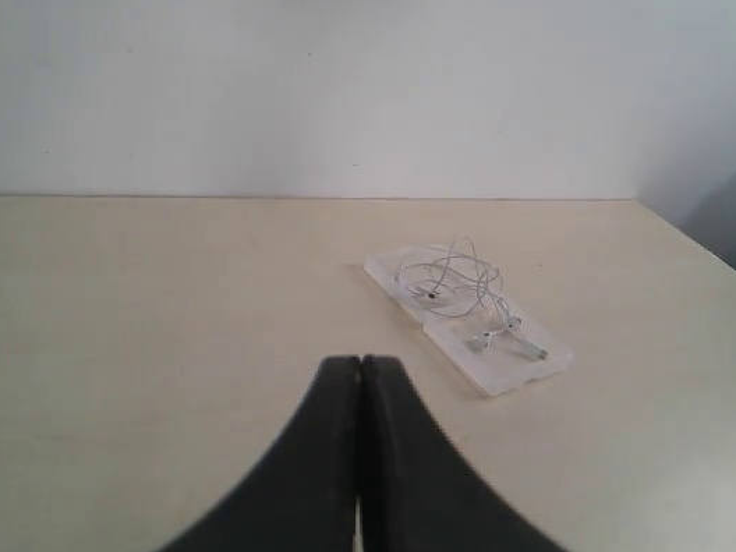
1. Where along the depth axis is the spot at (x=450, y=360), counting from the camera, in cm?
roughly 59.9cm
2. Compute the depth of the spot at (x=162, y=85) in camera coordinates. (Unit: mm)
roughly 605mm
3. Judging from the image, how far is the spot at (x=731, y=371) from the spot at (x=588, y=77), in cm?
roughly 38.2cm
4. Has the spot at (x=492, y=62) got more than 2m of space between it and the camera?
no
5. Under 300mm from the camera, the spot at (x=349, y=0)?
no
